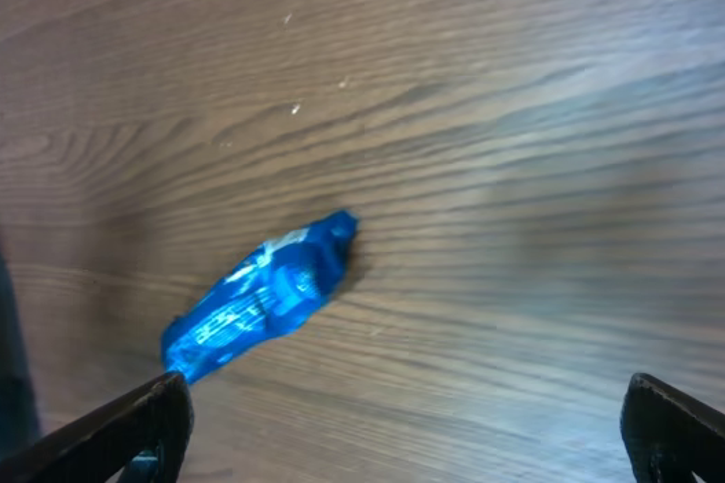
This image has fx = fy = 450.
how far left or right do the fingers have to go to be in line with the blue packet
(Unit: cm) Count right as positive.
-8.4
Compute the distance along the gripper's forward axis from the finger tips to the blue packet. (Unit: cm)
14.6
